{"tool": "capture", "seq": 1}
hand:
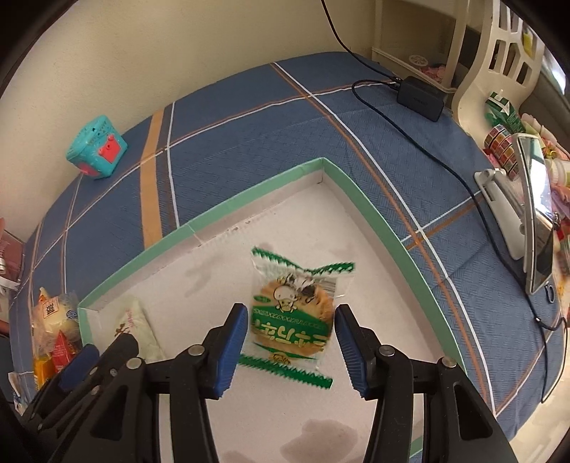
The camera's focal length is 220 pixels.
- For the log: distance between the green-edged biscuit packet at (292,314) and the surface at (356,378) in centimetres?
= 6.0
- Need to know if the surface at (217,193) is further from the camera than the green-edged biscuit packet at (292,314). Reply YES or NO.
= YES
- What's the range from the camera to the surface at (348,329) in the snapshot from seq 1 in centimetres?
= 9.0
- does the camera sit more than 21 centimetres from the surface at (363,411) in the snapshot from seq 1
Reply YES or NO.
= NO
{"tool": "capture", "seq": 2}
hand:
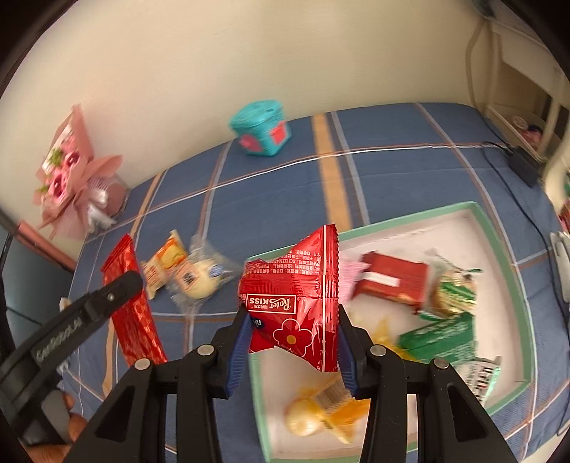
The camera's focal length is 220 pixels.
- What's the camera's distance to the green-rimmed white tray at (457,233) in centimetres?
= 20.7
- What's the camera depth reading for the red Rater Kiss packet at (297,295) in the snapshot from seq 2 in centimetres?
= 10.4
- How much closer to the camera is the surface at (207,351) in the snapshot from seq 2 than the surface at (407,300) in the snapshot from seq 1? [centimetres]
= 7.1
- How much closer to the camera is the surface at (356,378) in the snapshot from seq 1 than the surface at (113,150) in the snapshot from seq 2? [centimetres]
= 37.1
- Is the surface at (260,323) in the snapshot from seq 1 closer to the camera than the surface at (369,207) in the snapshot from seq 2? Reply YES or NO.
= YES
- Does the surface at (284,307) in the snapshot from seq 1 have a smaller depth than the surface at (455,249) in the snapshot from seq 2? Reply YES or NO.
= YES
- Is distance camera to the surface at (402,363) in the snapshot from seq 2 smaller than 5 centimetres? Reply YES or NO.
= NO
